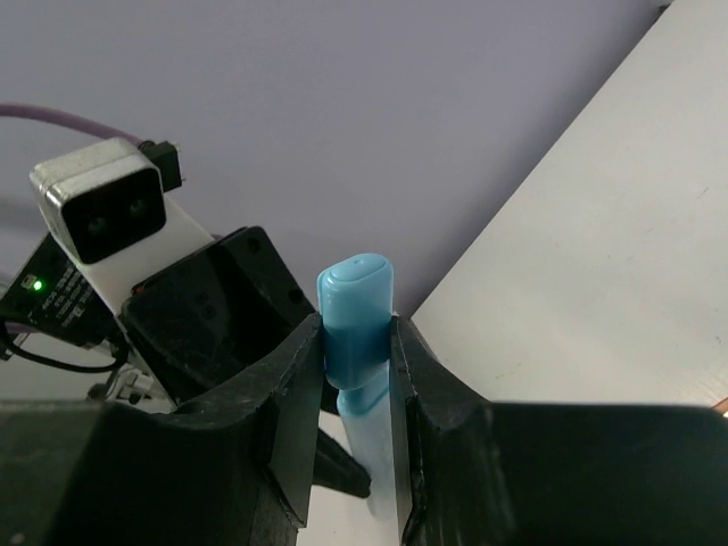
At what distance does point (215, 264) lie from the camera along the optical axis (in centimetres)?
21.5

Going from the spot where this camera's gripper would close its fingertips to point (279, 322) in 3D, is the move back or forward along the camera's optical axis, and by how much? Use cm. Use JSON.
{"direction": "forward", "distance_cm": 6.0}

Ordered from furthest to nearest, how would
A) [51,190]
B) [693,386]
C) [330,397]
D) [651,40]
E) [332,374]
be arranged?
1. [651,40]
2. [693,386]
3. [330,397]
4. [51,190]
5. [332,374]

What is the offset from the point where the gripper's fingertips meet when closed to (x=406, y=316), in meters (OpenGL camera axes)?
(0.070, -0.073, -0.730)

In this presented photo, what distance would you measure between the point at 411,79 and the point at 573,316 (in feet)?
1.472

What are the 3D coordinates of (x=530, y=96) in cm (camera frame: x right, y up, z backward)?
(27.6, 30.6, -78.2)

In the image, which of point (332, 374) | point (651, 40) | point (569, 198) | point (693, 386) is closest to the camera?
point (332, 374)

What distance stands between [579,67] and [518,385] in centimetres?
58.3

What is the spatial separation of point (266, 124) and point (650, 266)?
56.3 centimetres

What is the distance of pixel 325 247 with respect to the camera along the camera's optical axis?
789 millimetres

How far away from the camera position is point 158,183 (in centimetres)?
19.7

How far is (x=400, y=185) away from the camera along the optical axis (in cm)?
78.3

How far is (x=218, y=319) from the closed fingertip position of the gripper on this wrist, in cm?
8.9

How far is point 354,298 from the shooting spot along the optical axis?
0.128m

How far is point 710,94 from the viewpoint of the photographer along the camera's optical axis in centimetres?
56.4

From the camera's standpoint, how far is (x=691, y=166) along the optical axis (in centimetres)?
52.9

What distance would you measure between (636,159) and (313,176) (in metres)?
0.479

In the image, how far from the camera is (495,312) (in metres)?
0.663

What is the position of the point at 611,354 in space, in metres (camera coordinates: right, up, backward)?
(0.257, -0.091, -0.480)

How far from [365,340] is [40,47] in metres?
0.708

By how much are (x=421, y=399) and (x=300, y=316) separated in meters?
0.138

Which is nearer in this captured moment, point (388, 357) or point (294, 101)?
point (388, 357)

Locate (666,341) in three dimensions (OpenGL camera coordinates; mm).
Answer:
(292, -72, -442)

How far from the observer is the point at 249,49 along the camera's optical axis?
2.136 ft

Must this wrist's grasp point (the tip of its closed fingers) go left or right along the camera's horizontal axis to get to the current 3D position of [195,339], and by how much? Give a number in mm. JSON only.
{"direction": "left", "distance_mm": 71}

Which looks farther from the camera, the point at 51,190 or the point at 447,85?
the point at 447,85

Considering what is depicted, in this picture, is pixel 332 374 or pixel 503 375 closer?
pixel 332 374
